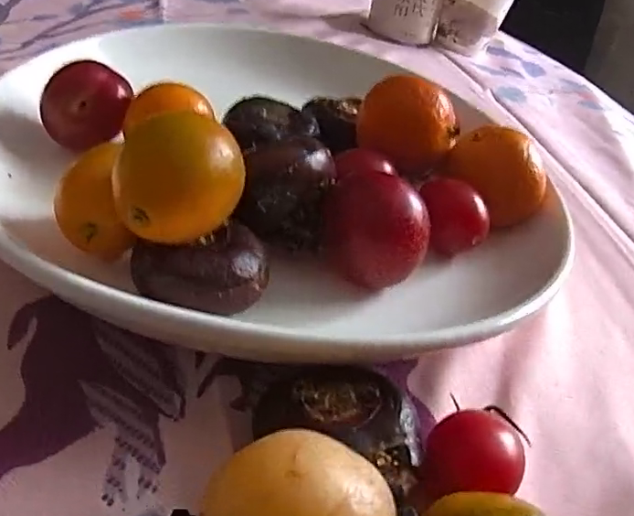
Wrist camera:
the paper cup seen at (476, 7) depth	20in
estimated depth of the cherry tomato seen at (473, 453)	5in
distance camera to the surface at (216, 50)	12in
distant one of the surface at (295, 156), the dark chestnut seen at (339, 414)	The surface at (295, 156)
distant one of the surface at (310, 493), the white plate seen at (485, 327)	The white plate seen at (485, 327)
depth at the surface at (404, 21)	20in
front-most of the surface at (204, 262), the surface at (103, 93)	The surface at (204, 262)
